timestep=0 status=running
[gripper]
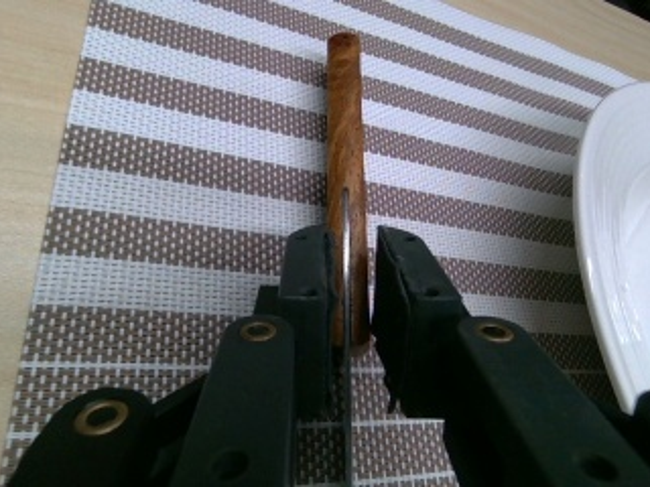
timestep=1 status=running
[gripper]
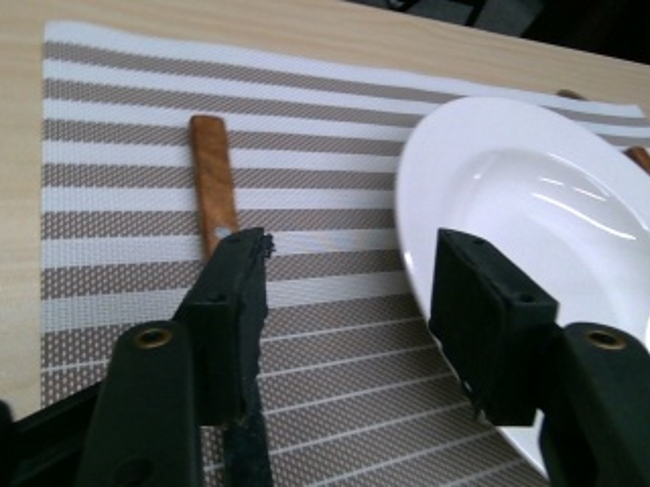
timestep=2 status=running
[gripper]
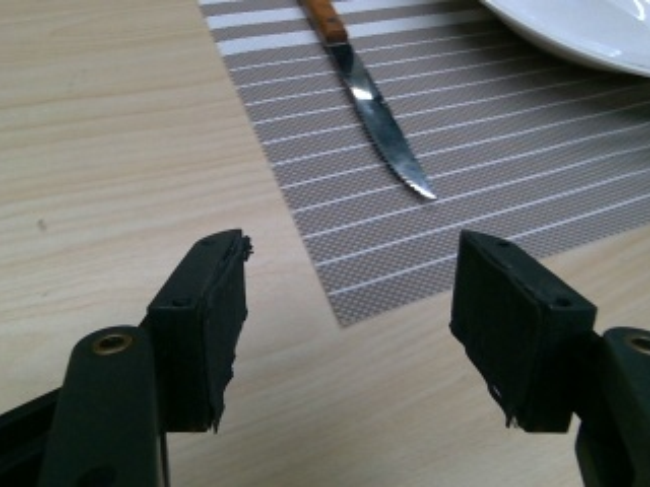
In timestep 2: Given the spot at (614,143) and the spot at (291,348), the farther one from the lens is the spot at (614,143).
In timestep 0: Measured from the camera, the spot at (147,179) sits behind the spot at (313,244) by 2.0 centimetres.
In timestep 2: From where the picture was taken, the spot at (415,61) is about 23.8 centimetres away.
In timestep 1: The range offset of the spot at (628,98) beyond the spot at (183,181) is 21.7 centimetres.
